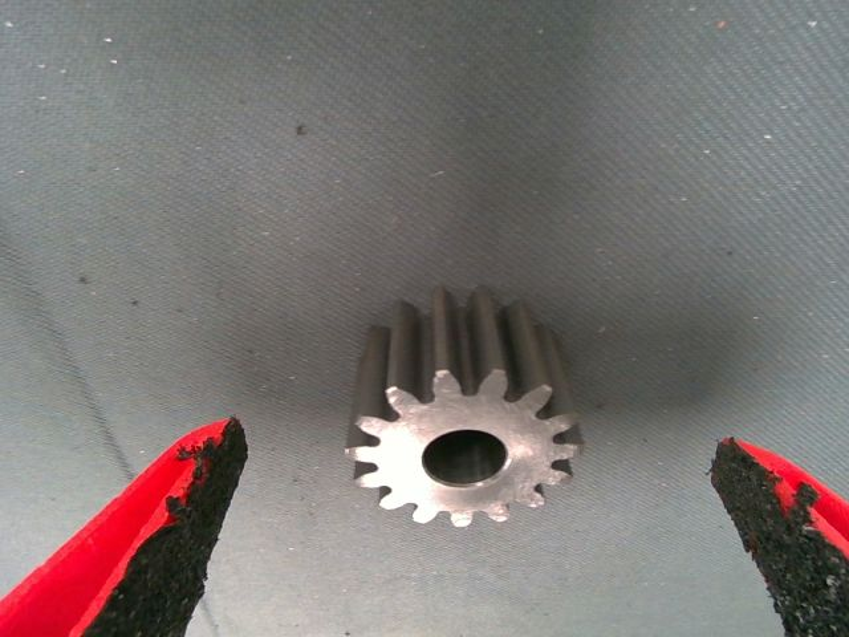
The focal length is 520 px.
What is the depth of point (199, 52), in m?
0.072
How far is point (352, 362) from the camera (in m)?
0.107
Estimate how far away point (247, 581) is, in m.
0.159
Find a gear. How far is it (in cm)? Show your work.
Pixel: (464, 425)
Endpoints: (350, 433), (566, 381)
Apparent span = sqrt((566 - 350)^2 + (433 - 381)^2) = 222 px
Real span: about 3.8 cm
Depth = focal length * real span / apparent span = 520 * 3.8 / 222 = 8.9 cm
